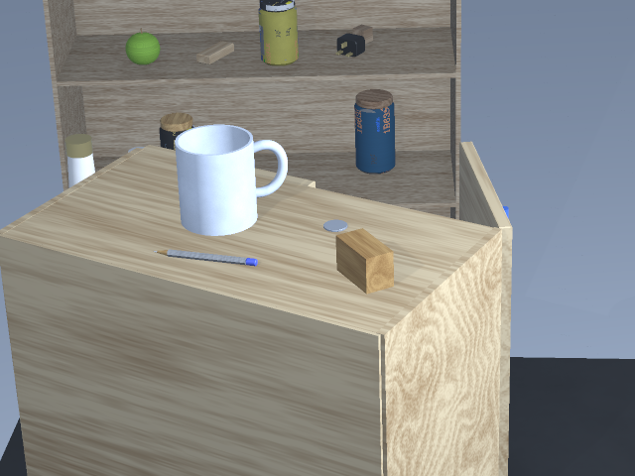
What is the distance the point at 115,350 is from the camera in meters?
1.702

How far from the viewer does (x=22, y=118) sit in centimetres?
517.3

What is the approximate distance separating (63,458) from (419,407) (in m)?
0.415

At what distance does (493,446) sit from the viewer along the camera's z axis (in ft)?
5.899

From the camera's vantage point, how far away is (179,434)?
170.3cm

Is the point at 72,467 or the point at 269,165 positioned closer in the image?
the point at 72,467

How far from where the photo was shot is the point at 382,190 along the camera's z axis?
3.363m

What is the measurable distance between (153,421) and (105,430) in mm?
69

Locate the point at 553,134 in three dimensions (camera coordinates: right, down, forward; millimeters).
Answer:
(668, -294, 4932)

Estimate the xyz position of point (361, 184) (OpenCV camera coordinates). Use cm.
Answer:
(8.6, -10.4, 339.1)

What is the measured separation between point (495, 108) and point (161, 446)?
351.1 cm

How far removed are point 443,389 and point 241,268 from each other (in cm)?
22.4

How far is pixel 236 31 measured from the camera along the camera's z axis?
3.427m

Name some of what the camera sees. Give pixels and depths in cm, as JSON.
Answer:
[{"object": "coin", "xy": [335, 225], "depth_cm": 171.4}, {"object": "pencil", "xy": [208, 257], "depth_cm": 165.5}]

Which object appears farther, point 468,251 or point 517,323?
point 517,323

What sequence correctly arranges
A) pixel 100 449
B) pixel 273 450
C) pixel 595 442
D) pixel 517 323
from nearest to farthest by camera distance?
1. pixel 273 450
2. pixel 100 449
3. pixel 595 442
4. pixel 517 323

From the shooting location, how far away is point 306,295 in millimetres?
1591

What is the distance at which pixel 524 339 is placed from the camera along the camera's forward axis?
389.9 cm
